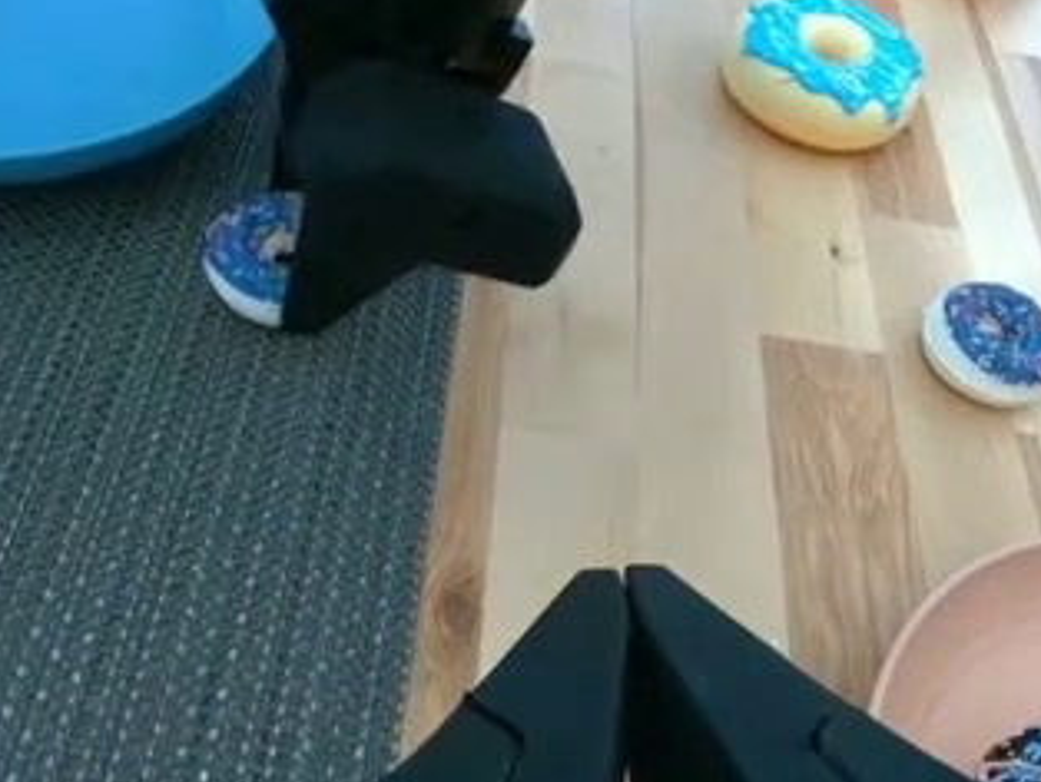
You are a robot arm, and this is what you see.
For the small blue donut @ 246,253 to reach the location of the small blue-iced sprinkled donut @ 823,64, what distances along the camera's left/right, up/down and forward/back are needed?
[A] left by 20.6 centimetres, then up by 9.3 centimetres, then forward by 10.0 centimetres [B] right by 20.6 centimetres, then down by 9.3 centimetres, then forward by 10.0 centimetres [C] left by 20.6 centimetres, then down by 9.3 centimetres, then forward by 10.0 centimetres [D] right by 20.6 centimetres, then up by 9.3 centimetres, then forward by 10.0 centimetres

[D]

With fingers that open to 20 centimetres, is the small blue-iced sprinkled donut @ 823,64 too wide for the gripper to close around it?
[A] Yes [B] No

[B]

